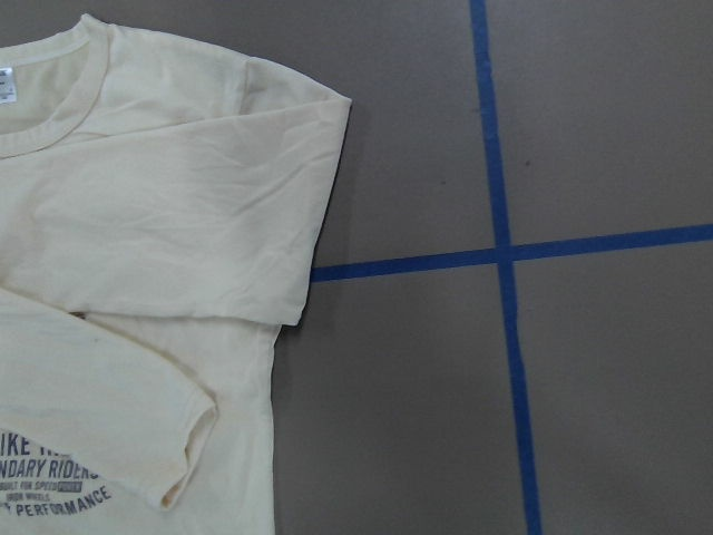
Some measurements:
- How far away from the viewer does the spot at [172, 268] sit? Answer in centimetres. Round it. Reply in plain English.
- The estimated depth of the spot at [172, 268] from the camera is 37 centimetres.
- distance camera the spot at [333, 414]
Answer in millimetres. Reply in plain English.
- The estimated depth of the spot at [333, 414] from the camera is 356 millimetres.
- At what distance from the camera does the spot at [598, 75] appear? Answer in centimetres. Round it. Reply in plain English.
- The camera sees the spot at [598, 75] at a depth of 32 centimetres.
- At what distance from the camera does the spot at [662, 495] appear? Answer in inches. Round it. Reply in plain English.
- The spot at [662, 495] appears at a camera distance of 13 inches.
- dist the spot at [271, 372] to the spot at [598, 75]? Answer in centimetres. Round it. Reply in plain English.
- From the spot at [271, 372] to the spot at [598, 75] it is 29 centimetres.
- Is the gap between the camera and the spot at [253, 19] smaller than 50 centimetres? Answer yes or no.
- Yes
